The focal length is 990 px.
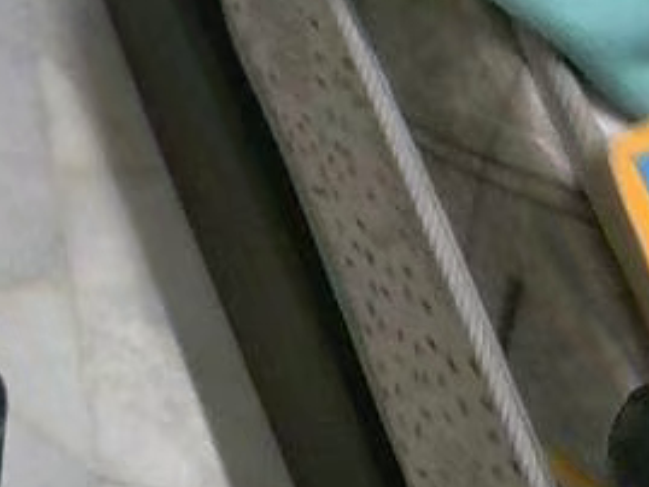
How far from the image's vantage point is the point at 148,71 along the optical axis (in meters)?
0.747

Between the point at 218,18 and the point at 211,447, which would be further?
the point at 211,447

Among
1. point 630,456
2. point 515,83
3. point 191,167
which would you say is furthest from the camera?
point 191,167

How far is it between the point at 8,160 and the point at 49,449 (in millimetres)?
231

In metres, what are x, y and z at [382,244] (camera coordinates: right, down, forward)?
(0.025, 0.001, 0.451)

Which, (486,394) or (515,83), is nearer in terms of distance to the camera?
(515,83)

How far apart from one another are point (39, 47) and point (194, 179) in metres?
0.198

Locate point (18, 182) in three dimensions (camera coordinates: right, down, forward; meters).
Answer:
(-0.240, -0.047, 0.756)

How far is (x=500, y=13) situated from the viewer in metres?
0.358

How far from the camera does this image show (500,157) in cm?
36.2

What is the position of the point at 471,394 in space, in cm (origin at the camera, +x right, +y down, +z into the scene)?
(6.1, 6.4, 41.2)

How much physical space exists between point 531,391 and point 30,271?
47.2 centimetres

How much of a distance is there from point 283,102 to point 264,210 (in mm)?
85

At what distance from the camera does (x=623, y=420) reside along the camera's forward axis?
0.105 m

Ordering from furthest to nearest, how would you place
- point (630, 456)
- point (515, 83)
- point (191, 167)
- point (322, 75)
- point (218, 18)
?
point (191, 167) → point (218, 18) → point (322, 75) → point (515, 83) → point (630, 456)

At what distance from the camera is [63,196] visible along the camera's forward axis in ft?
2.482

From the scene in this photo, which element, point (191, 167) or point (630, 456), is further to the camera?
point (191, 167)

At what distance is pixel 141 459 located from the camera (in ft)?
2.297

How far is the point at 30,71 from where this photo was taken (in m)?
0.790

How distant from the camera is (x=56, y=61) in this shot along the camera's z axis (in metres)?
0.798

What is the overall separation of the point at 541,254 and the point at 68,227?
47.9 centimetres

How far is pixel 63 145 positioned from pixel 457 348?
463mm

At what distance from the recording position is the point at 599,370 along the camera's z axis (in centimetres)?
34.0
